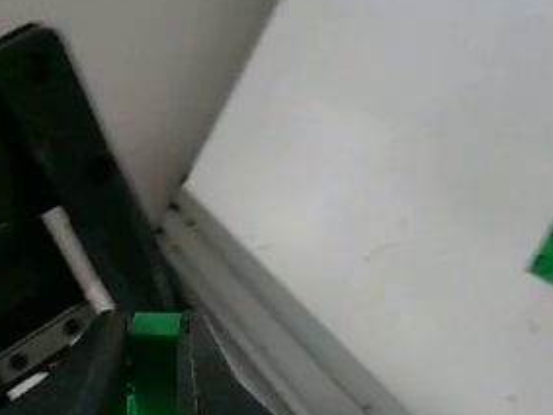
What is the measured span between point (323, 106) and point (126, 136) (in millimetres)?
226

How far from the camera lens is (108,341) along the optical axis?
12.1 centimetres

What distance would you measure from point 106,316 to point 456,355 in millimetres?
347

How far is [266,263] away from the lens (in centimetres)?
61.0

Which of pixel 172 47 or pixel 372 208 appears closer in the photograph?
pixel 372 208

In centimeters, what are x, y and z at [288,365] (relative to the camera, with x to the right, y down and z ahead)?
(0.7, 11.3, 55.5)

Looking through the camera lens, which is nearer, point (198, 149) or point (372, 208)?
point (372, 208)

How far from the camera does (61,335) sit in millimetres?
231

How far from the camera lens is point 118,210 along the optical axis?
198 millimetres

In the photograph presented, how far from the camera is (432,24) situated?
552 mm

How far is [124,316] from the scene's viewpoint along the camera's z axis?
0.458 ft

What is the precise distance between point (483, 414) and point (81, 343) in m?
0.348

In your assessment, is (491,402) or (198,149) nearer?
(491,402)

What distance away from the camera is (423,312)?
18.82 inches

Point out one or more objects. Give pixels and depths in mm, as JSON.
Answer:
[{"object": "small green lego", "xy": [155, 370], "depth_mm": 144}]

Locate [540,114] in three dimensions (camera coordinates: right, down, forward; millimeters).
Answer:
(150, -53, 462)

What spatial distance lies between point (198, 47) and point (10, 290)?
1.823 ft

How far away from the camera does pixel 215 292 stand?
2.123 feet
